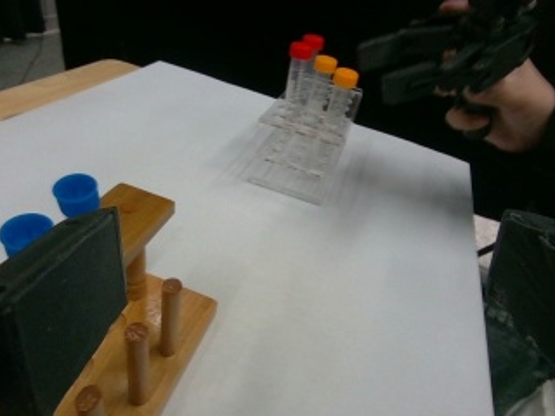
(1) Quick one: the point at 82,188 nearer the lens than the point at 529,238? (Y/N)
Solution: N.
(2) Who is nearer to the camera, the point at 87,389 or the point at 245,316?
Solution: The point at 87,389.
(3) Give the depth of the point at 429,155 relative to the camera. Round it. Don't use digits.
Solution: Fifty-two centimetres.
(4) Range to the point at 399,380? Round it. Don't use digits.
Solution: Twenty-five centimetres.
